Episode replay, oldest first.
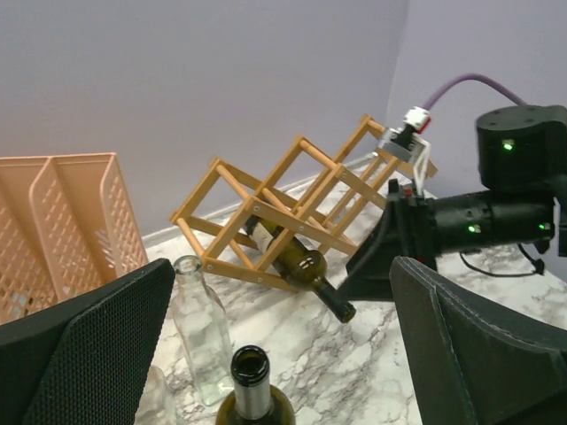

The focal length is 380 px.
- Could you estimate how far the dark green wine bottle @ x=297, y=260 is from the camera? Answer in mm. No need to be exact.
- around 610 millimetres
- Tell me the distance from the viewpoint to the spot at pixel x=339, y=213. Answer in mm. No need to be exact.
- around 775 millimetres
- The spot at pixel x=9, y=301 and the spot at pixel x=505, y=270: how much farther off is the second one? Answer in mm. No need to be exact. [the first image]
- around 193 millimetres
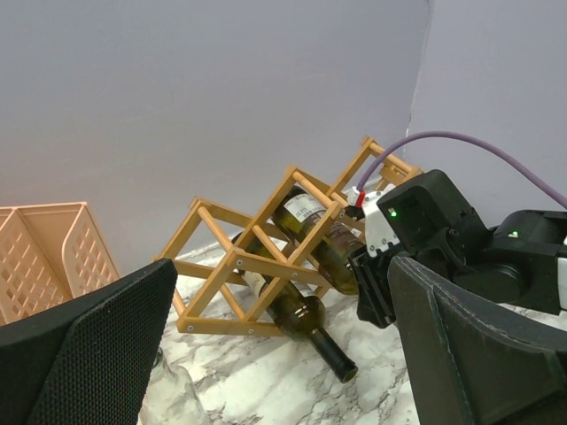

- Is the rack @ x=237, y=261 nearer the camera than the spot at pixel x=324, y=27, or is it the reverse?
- the rack @ x=237, y=261
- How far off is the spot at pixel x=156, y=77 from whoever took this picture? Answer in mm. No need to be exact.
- around 563 millimetres
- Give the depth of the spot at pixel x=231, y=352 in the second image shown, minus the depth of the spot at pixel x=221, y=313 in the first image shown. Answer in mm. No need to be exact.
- 171 millimetres
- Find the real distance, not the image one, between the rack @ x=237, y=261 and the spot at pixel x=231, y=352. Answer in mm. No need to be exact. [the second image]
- around 231 millimetres
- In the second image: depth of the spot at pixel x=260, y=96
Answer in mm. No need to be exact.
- around 666 millimetres
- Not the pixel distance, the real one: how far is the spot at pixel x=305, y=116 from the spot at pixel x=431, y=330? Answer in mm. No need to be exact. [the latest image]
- around 672 millimetres
